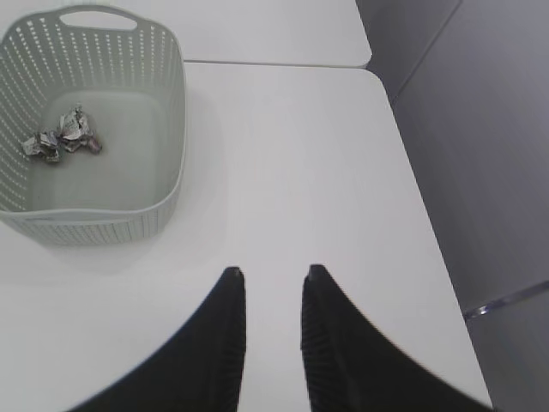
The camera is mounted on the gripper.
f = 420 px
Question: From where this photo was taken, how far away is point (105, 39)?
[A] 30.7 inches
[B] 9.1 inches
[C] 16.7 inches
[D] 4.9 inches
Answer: C

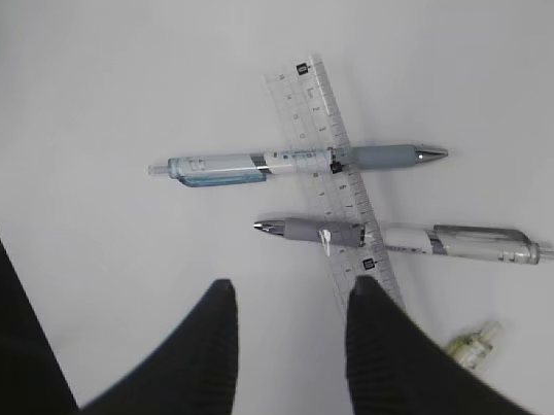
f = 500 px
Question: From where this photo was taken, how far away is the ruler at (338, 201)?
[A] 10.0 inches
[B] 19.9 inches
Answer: A

